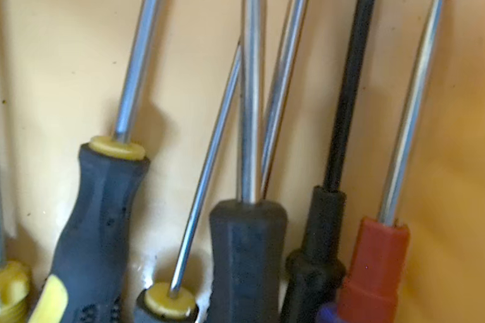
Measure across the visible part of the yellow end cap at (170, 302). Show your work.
Physical span ~ 1.4 cm
Opposite edges: (145, 293), (193, 310)
Apparent span = sqrt((193 - 145)**2 + (310 - 293)**2) = 51 px
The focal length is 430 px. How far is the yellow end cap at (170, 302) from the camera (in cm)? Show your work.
Distance = focal length * physical span / apparent span = 430 * 1.4 / 51 = 11.8 cm
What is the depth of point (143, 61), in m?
0.114
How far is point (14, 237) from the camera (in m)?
0.128
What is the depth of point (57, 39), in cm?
11.7
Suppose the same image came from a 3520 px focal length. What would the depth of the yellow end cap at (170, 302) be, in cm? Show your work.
Distance = focal length * physical span / apparent span = 3520 * 1.4 / 51 = 96.6 cm
